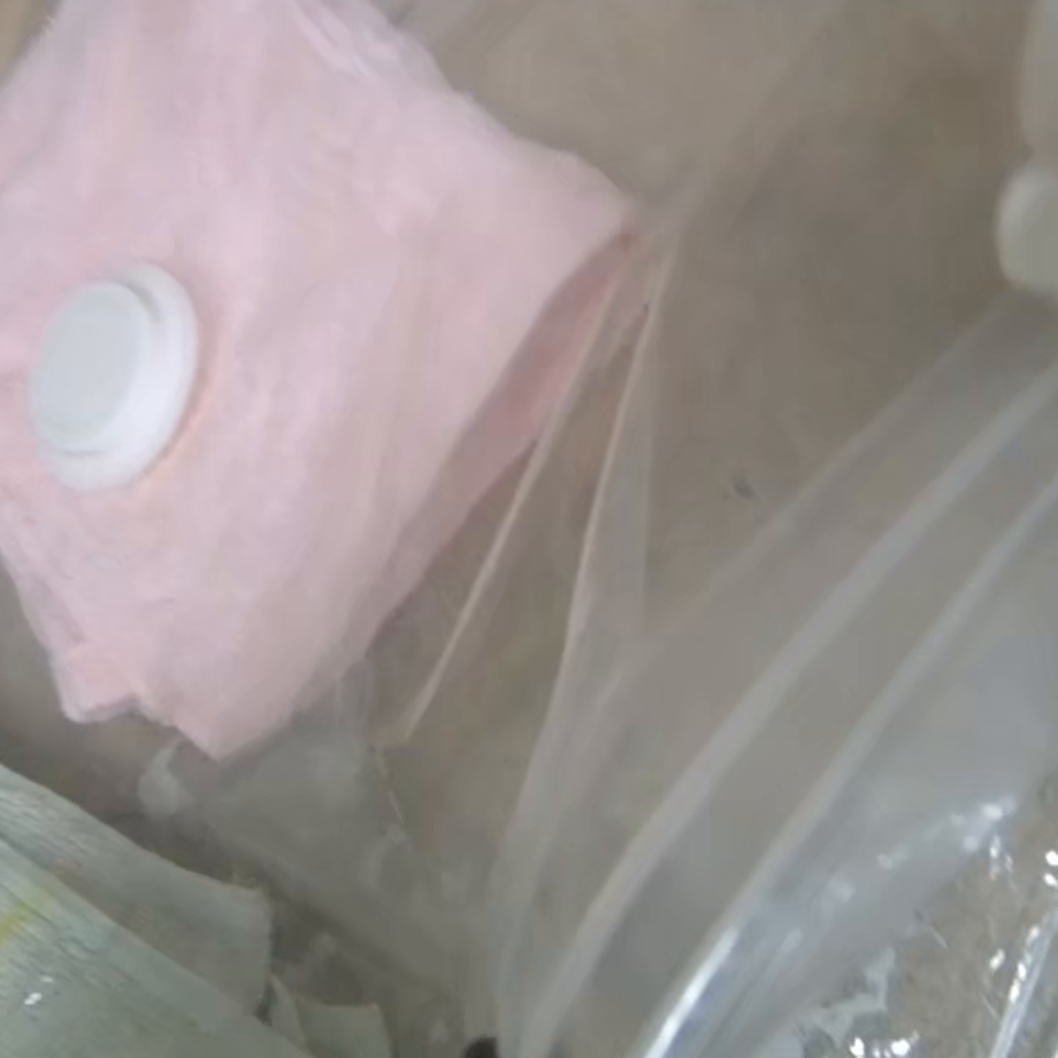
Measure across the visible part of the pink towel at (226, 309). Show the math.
Actual size ≈ 15.4 cm
Edge pixels: (20, 595), (418, 45)
Size in pixels = √((418 - 20)² + (595 - 45)²) = 679 px
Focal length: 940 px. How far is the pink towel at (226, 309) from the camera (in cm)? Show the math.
Distance = focal length × actual size / size in pixels = 940 × 15.4 / 679 = 21.3 cm
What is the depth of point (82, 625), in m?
0.214
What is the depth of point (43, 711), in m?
0.247
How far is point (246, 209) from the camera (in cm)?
22.2
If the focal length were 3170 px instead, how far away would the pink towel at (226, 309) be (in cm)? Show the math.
Distance = focal length × actual size / size in pixels = 3170 × 15.4 / 679 = 71.9 cm
